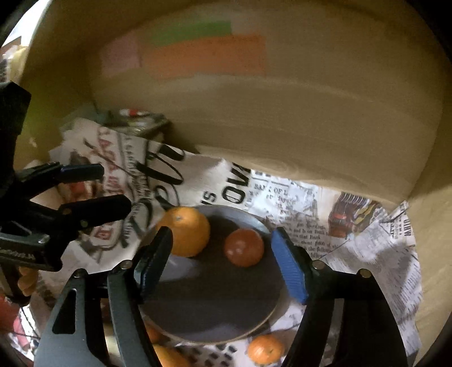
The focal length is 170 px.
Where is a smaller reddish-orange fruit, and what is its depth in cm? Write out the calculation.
Pixel: (244, 247)
Edge pixels: (223, 247), (264, 247)
Apparent size = 264 - 223 = 41 px
Physical size ≈ 4.8 cm
Depth = focal length × physical size / apparent size = 170 × 4.8 / 41 = 19.9 cm
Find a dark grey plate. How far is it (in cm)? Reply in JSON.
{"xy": [214, 304], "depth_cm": 16.7}
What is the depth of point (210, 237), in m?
0.24
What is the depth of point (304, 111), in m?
0.21
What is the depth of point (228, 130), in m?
0.29
